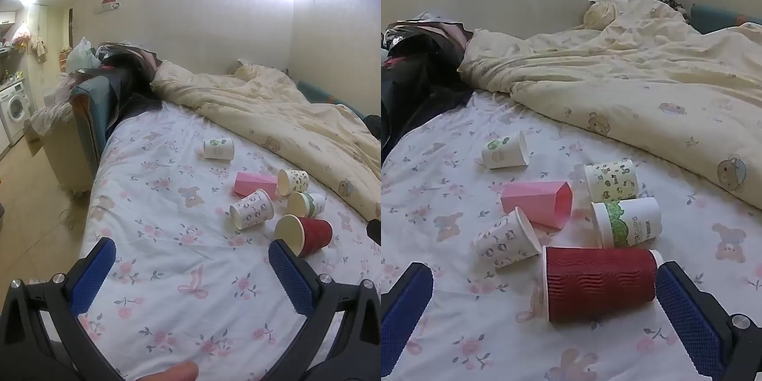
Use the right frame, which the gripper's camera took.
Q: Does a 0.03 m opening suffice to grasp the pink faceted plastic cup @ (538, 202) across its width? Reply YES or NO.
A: NO
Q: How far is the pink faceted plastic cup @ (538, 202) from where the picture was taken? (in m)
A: 0.384 m
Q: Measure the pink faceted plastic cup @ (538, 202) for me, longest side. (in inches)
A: 4.1 in
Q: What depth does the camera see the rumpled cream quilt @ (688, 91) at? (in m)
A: 0.524 m
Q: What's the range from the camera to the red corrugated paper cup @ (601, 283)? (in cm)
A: 25.2 cm
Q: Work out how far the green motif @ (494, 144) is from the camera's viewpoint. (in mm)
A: 520 mm
